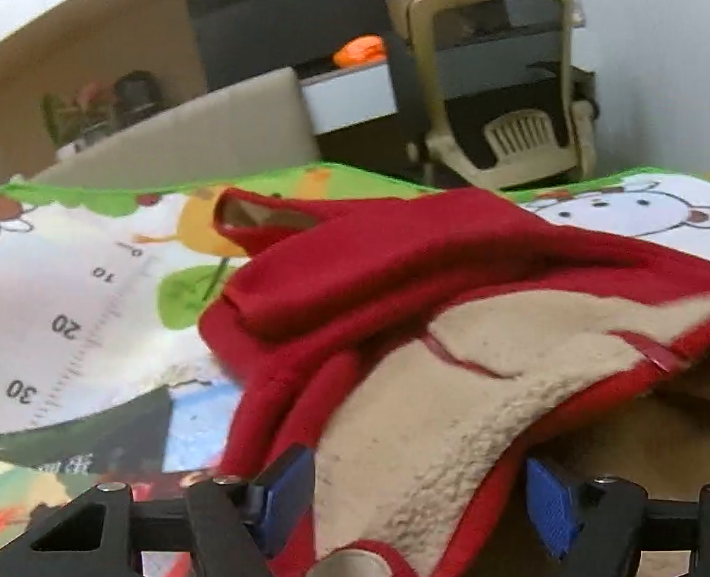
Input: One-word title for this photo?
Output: Laundry
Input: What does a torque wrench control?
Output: How tightly a fastener is turned
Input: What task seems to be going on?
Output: Handling or folding clothing
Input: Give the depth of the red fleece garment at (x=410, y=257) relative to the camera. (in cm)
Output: 34.2 cm
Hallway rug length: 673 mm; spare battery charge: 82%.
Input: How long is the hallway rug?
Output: The hallway rug is 673 mm long.
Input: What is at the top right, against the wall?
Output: It is a chair with a beige frame and a dark back.
